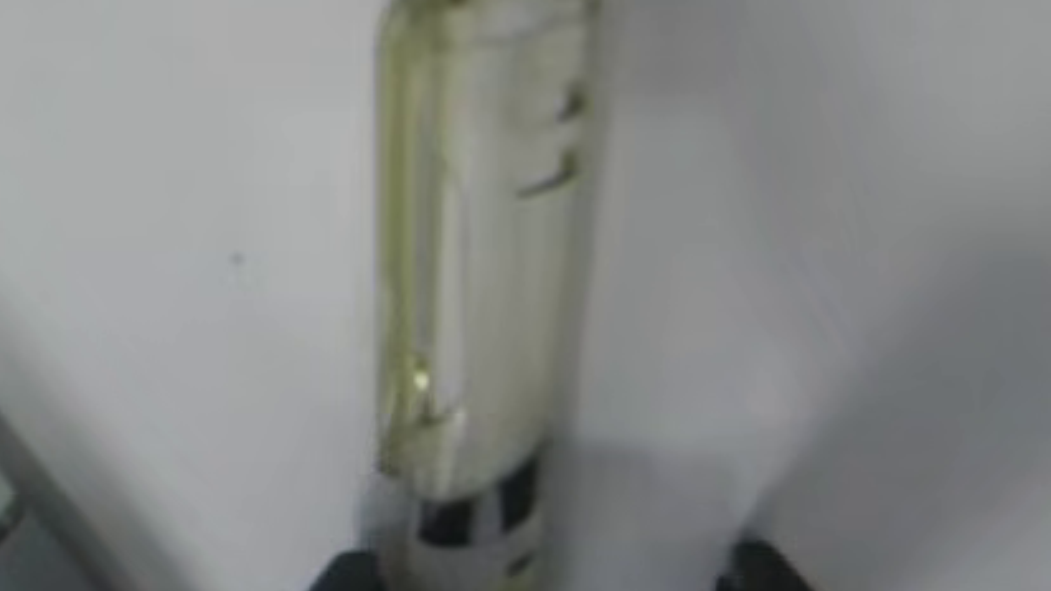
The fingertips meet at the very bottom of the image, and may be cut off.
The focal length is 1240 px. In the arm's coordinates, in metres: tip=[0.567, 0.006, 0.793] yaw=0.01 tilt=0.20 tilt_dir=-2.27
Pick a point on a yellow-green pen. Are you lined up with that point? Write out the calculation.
Yellow-green pen: pixel (478, 402)
Spot straight below the gripper: (546, 586)
Gap right in the picture ≈ -0.005 m
Gap up in the picture ≈ 0.030 m
Picture right, in the arm's axes = (cos(yaw), sin(yaw)) = (cos(0.01), sin(0.01)) = (1.000, 0.010)
Picture up, in the arm's axes = (-sin(yaw), cos(yaw)) = (-0.010, 1.000)
Move = gap right · picture right + gap up · picture up = -0.005 · (1.000, 0.010) + 0.030 · (-0.010, 1.000) = (-0.005, 0.030) m
New position = tip + move = (0.567, 0.006) + (-0.005, 0.030) = (0.562, 0.036) m
Distance to move = √((-0.005)² + 0.030²) = 0.030 m
Lined up (within 0.02 m)? 0.030 ≥ 0.02, so no
